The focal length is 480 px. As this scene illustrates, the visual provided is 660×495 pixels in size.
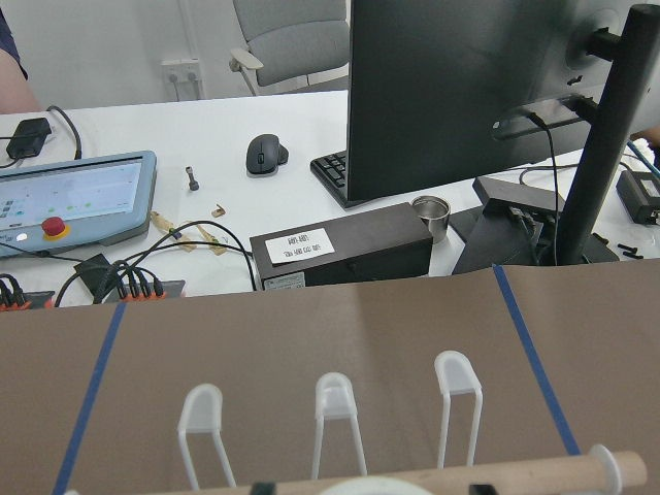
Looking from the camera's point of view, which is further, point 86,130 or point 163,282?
point 86,130

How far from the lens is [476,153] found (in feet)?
1.852

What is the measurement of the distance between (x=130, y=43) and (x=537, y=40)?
2.131 meters

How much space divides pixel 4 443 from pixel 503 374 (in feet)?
1.402

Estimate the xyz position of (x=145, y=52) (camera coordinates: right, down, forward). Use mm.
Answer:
(-850, -889, 2184)

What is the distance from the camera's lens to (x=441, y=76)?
47.6cm

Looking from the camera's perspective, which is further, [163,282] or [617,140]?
[163,282]

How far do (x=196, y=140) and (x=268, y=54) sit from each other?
94.2 cm

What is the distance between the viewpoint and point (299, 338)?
46.0 centimetres

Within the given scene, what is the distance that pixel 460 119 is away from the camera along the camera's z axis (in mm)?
520

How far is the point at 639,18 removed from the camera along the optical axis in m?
0.437

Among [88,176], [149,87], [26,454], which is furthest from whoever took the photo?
[149,87]

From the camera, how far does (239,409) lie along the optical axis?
1.337 ft

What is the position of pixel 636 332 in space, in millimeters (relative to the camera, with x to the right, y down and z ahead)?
(290, 82, 451)

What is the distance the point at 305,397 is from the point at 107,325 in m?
0.219

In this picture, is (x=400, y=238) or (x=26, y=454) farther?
(x=400, y=238)

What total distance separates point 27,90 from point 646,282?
4.645 feet

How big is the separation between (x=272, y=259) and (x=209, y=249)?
159mm

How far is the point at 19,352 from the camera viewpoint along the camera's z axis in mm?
460

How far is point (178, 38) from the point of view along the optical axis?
7.085ft

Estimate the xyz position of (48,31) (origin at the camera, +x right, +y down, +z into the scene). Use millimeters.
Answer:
(-1241, -943, 2086)

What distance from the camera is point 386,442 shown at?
0.382m

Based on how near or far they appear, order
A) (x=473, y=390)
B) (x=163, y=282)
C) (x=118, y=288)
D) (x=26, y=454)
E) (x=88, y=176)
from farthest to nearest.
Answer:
(x=88, y=176) → (x=163, y=282) → (x=118, y=288) → (x=26, y=454) → (x=473, y=390)
